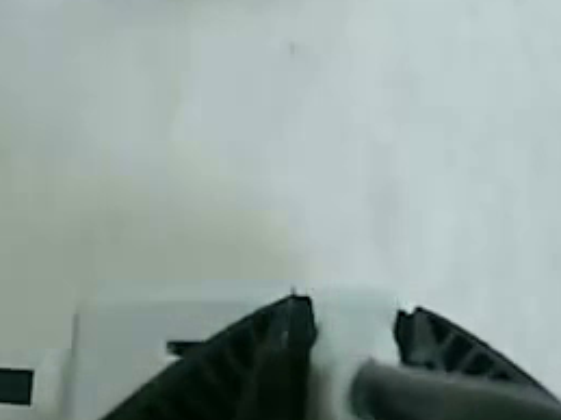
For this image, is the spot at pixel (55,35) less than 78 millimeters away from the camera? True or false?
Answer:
false
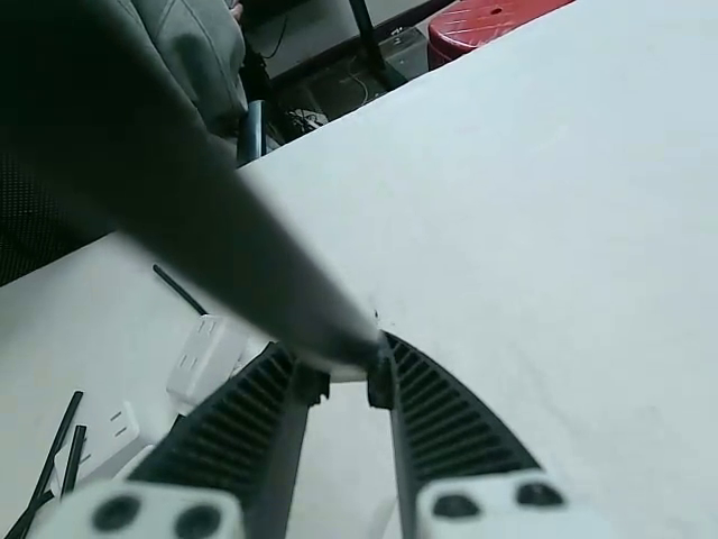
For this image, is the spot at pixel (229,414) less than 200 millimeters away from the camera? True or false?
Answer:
true
